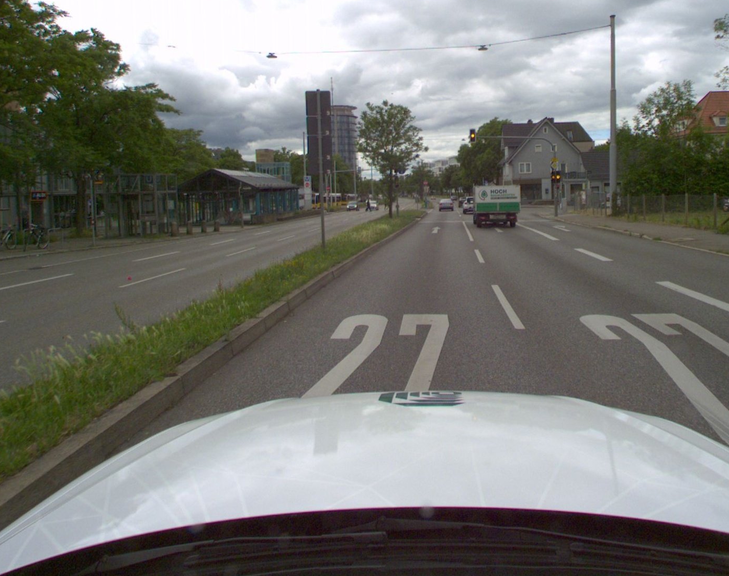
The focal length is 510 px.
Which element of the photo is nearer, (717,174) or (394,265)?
(394,265)

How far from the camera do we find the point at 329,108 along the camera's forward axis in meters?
12.0

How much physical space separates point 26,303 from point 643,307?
401 inches

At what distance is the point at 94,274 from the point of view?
14.2 meters

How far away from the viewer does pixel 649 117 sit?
26110 mm

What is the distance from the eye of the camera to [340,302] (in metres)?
7.78

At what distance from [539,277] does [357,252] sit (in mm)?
5062

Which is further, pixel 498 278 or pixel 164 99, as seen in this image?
pixel 164 99

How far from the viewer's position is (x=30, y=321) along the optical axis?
26.7ft

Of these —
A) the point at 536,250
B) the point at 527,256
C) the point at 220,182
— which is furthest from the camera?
the point at 220,182

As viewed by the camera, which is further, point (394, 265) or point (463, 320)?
point (394, 265)

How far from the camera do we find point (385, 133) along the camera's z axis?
95.3 ft

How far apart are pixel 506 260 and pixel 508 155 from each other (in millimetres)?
63994

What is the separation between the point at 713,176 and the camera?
25768mm

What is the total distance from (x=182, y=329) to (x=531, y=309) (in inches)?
170

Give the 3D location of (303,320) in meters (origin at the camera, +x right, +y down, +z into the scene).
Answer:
(-0.74, 0.38, 6.73)

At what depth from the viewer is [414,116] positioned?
29726 millimetres

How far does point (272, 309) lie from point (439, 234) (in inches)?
622

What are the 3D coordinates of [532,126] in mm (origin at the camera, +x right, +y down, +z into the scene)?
(25091, -23361, 70591)

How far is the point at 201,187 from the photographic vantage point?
1844 inches

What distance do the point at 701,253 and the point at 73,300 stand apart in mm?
13986

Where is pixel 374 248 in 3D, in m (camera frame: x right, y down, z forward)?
(0.35, -1.17, 15.09)

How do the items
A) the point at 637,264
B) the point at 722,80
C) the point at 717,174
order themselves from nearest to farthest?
the point at 637,264 < the point at 717,174 < the point at 722,80
